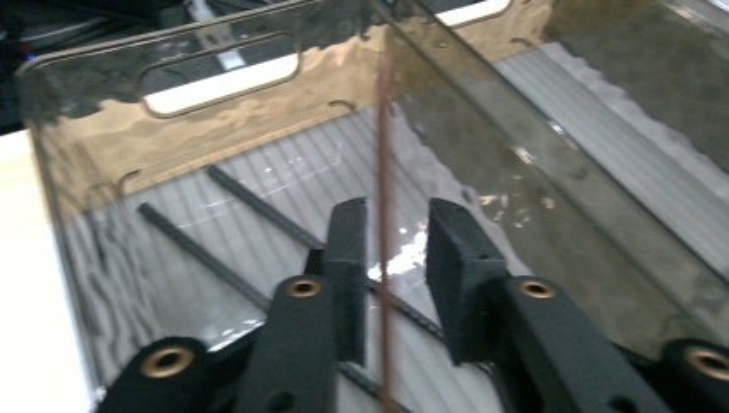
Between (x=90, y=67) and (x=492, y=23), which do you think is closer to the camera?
(x=90, y=67)

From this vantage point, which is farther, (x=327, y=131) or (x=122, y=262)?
(x=327, y=131)

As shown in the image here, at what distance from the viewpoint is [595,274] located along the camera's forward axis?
136 mm

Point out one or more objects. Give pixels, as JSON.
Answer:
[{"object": "thin brown chopstick", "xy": [385, 222]}]

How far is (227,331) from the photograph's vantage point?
0.167 m

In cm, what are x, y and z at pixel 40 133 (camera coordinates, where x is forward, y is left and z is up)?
(13.0, 11.4, 2.5)

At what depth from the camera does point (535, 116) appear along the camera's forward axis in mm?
157

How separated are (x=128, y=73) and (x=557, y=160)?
0.192m

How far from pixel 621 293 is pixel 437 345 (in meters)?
0.078

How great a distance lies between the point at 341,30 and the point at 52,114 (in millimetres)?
142

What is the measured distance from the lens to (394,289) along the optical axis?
18.5 cm

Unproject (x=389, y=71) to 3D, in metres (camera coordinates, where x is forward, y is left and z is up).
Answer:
(0.210, -0.015, 0.076)

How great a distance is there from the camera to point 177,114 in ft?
0.649

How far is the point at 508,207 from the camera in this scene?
6.42 inches

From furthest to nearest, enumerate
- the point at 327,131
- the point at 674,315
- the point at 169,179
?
the point at 327,131 → the point at 169,179 → the point at 674,315

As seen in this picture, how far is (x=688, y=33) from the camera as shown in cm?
22.8

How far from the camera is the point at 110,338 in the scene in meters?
0.108

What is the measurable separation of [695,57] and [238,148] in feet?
0.948
